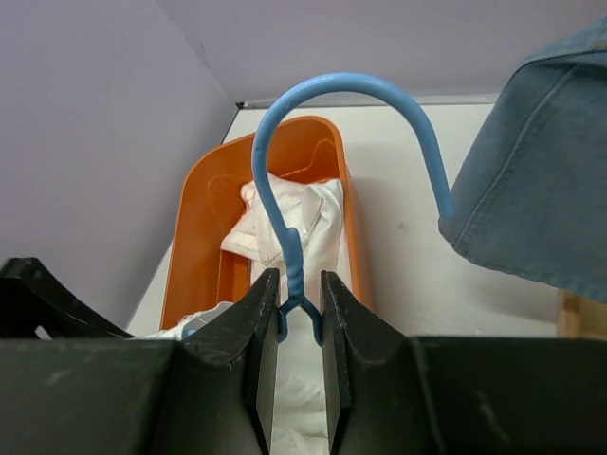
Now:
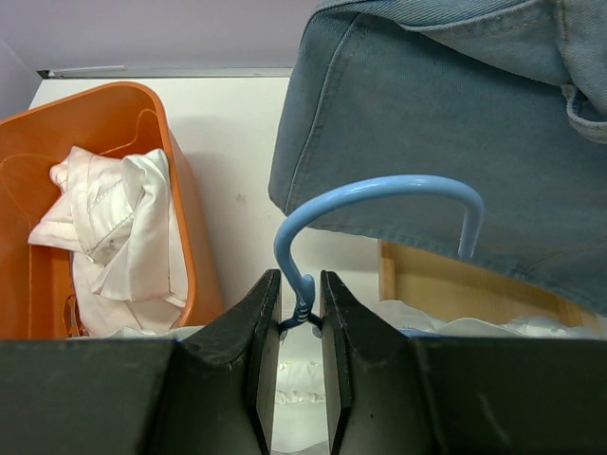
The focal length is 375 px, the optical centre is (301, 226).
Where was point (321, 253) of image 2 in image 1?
[489, 294]
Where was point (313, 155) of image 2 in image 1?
[497, 198]
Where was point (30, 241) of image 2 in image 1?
[222, 247]
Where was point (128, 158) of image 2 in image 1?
[310, 187]
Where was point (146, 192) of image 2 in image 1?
[322, 218]
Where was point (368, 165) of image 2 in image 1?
[563, 212]
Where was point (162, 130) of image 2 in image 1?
[339, 160]
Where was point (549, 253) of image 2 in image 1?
out of view
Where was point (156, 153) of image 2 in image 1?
[335, 183]
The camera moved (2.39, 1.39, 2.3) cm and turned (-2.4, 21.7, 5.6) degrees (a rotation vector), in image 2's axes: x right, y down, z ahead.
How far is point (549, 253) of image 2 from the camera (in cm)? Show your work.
Same point in image 1: out of view, so can't triangulate
Estimated depth ≈ 35.6 cm
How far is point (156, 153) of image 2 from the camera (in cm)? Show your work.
Same point in image 1: (335, 183)
Lens distortion: small
Without the rotation = (335, 183) rotated by (2.4, -21.7, -5.6) degrees = (184, 169)
Shift in x = 184 − 156 = 28 px
Pixels from centre = 184 − 301 = -117 px
Depth = (focal length × move right − pixels from centre × move ahead) ÷ shift = (375 × 2.39 − (-117) × 2.3) ÷ 28 = (896.25 − (-269.1)) ÷ 28 = 1165.35 ÷ 28 = 41.6 cm
